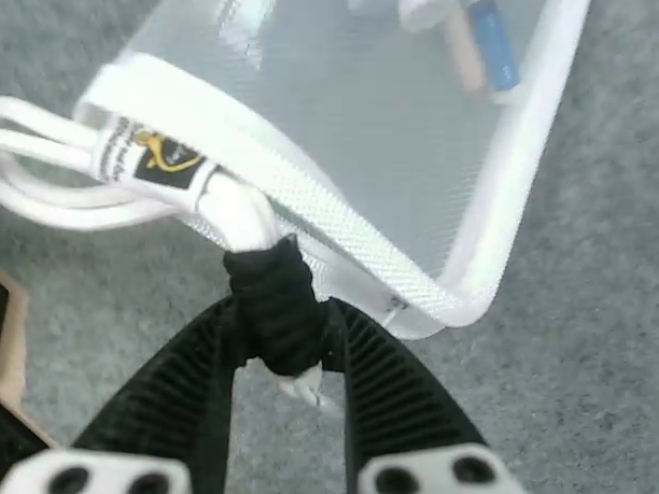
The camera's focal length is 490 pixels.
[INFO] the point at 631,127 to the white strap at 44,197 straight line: 25.1 cm
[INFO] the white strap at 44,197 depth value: 12.4 cm
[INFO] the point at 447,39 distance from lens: 22.3 cm
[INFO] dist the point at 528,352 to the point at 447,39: 16.3 cm
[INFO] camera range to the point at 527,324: 25.9 cm
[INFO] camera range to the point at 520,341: 26.1 cm
